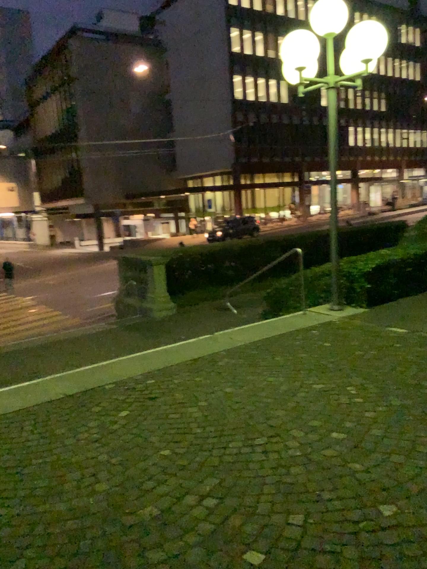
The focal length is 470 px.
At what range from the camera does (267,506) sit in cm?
254

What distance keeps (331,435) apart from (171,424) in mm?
1182

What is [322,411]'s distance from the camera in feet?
12.0

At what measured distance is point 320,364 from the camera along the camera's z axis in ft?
15.5

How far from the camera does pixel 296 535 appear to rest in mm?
2303

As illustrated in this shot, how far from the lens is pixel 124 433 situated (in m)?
3.51

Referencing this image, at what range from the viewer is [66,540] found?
237 centimetres

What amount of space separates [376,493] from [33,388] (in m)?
3.30

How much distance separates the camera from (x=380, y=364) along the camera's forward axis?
4.57 m

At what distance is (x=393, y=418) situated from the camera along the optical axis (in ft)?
11.3

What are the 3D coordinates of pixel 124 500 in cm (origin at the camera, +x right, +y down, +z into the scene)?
(-50, 125, 267)

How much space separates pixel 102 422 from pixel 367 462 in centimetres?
200

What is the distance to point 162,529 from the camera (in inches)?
94.5

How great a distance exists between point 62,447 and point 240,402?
4.68 ft

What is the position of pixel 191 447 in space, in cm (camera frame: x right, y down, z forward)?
(-14, 115, 323)

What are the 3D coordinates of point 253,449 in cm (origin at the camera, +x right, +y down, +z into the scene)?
(27, 113, 315)
